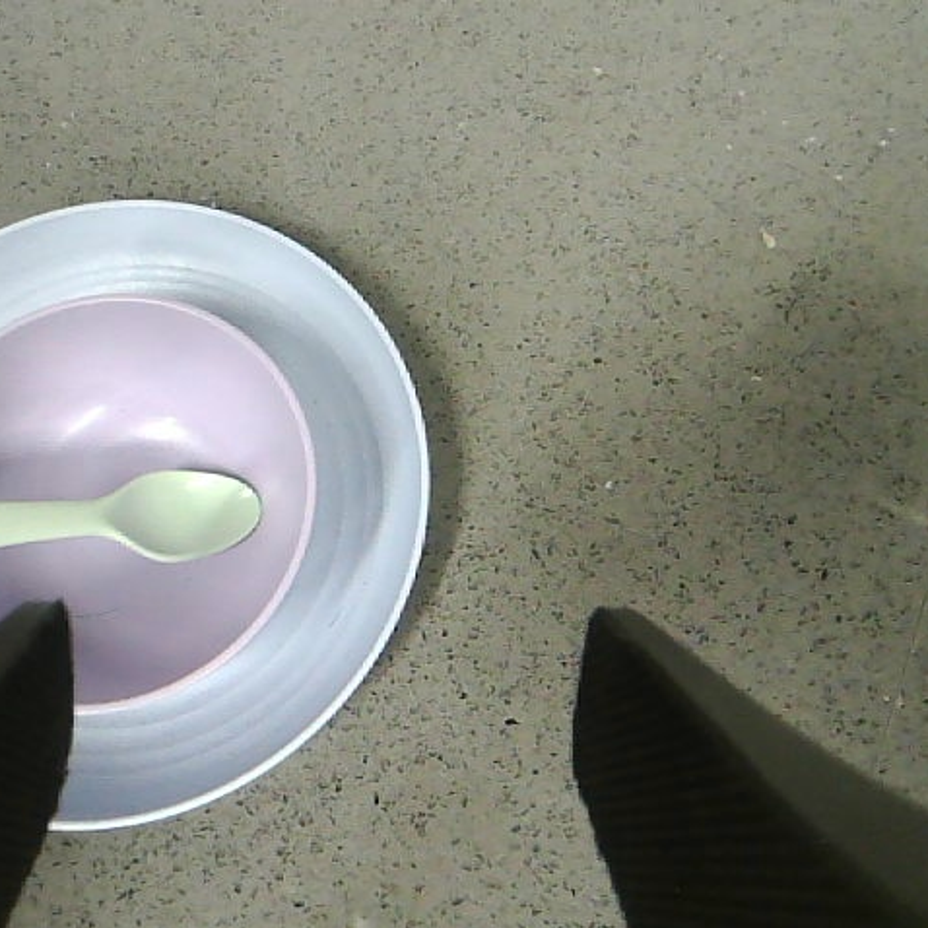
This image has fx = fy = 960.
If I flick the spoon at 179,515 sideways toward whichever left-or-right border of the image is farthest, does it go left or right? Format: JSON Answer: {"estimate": "right"}
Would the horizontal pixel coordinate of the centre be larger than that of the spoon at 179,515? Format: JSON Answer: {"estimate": "yes"}
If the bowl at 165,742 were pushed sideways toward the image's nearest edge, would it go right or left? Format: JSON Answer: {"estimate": "left"}
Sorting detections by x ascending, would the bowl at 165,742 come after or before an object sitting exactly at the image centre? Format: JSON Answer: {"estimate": "before"}
